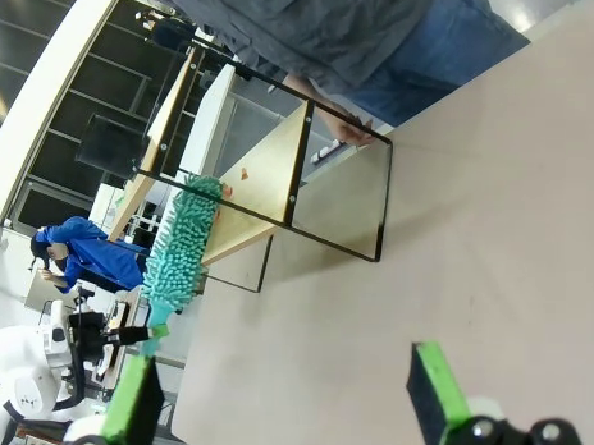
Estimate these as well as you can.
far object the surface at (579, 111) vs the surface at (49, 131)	The surface at (49, 131).
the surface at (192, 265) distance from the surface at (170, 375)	259 cm.
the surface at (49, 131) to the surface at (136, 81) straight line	119 cm.
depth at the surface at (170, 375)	312 cm.
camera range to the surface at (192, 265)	86 cm.
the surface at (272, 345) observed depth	84 cm.
